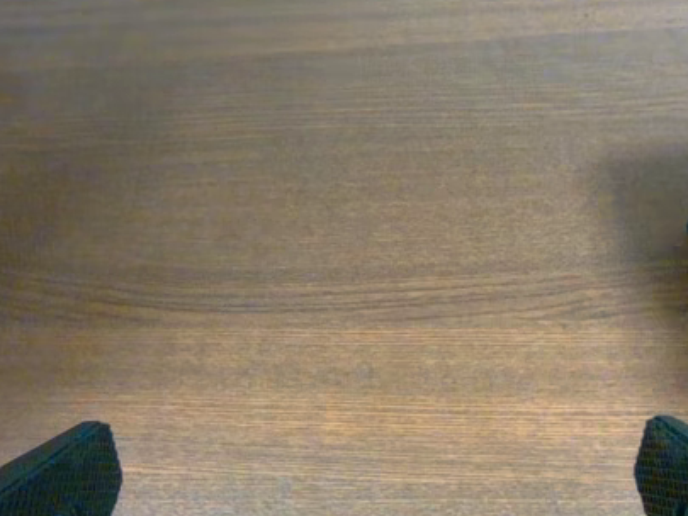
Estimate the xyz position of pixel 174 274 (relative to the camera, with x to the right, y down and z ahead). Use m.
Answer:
(-0.125, 0.012, 0.417)

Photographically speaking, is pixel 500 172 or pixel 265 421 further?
pixel 500 172

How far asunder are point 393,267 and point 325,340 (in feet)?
0.230

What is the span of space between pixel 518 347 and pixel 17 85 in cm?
53.3

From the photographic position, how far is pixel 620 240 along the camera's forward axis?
0.370 m

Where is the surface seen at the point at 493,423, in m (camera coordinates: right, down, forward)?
(0.090, 0.099, 0.325)

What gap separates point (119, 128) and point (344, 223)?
0.238 meters

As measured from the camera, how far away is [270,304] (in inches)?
15.39

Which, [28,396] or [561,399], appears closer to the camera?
[561,399]

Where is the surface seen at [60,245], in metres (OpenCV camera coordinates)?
(-0.223, -0.010, 0.449)

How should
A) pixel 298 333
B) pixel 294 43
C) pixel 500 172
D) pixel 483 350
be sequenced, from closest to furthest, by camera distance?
pixel 483 350 → pixel 298 333 → pixel 500 172 → pixel 294 43

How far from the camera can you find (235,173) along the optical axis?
1.497 ft

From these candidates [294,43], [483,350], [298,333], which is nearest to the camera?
[483,350]

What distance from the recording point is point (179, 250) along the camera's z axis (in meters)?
0.428

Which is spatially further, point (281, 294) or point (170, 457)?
point (281, 294)

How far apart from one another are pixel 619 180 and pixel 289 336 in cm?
26.4

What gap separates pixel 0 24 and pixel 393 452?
2.032ft

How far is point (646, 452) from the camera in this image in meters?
0.090

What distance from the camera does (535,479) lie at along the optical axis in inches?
12.07

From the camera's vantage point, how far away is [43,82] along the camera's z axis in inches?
21.93

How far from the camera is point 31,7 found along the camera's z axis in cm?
62.6

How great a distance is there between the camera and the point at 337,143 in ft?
1.495

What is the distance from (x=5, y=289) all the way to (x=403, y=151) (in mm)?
324
